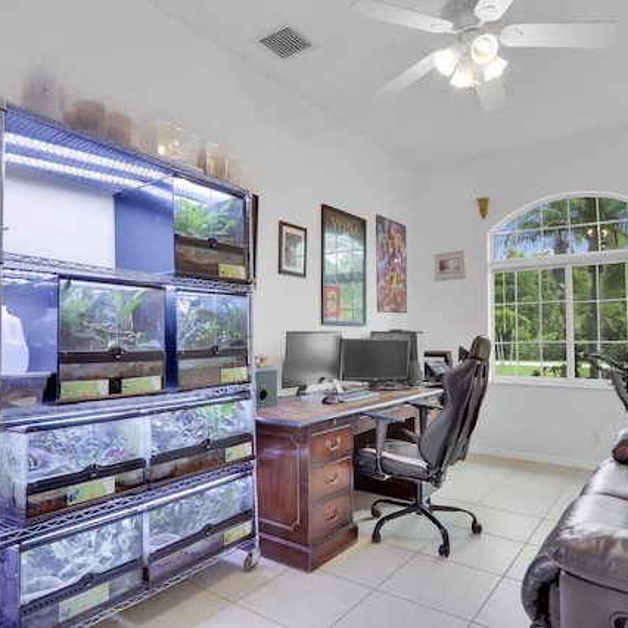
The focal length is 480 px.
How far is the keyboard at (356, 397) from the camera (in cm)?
336.2
